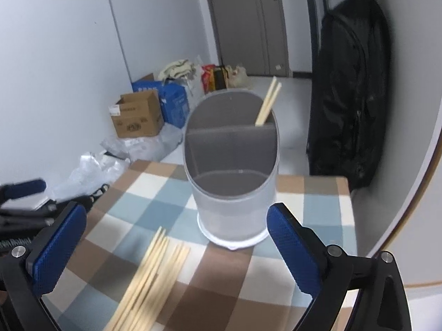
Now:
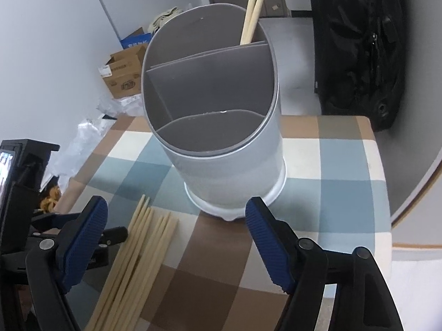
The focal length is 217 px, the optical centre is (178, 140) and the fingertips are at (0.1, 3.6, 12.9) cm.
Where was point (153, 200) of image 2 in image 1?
[168, 231]
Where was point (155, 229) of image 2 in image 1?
[171, 254]
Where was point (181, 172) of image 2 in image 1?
[202, 209]
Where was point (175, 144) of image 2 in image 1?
[205, 189]
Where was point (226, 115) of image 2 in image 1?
[241, 174]
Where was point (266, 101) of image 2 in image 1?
[269, 167]
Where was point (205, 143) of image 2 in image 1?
[224, 190]
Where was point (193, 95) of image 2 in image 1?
[217, 155]
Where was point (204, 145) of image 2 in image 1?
[223, 192]
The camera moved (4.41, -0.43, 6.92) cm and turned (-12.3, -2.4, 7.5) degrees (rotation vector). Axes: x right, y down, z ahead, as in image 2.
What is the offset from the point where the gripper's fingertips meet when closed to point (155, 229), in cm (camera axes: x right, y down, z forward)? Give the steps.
Same point in image 1: (171, 254)
Lens distortion: too large to triangulate
Depth: about 22.7 cm
Right of the camera: about -2.6 cm
Down from the camera: about 9.9 cm
Offset = (right, down, depth) - fingertips = (-2.6, 9.9, 22.7) - (0.1, 3.6, 12.9) = (-2.7, 6.3, 9.8) cm
Between the fingers? no
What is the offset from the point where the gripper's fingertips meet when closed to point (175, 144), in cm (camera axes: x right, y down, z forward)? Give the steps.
Same point in image 1: (205, 189)
Lens distortion: small
With the camera's turn undone = (205, 189) rotated by (12.3, 2.4, -7.5) degrees = (217, 137)
Shift in x = 217 - 175 = 42 px
Pixels from centre = 217 - 178 = 39 px
Depth = (focal length * move right - pixels from centre * move ahead) / shift = (217 * 4.41 - 39 * 6.92) / 42 = (956.97 - 269.88) / 42 = 687.09 / 42 = 16.4 cm
Right of the camera = (x - centre x) * depth / focal length = (175 - 178) * 16.4 / 217 = -0.2 cm
Down from the camera = (y - centre y) * depth / focal length = (144 - 140) * 16.4 / 217 = 0.3 cm
Offset = (right, down, depth) - fingertips = (-0.2, 0.3, 16.4) - (0.1, 3.6, 12.9) = (-0.3, -3.3, 3.5) cm
Between the fingers? no
